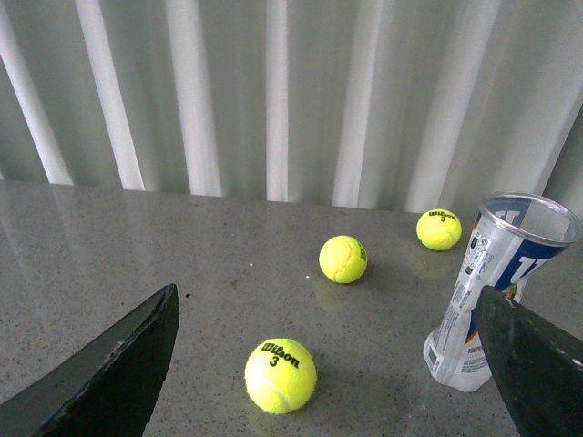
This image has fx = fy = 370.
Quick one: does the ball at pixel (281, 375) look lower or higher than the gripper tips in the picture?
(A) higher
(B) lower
B
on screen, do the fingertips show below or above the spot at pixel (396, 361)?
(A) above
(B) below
A
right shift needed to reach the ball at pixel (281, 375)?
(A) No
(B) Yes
A
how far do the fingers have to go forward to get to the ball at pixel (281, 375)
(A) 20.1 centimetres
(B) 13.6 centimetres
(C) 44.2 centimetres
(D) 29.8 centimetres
B
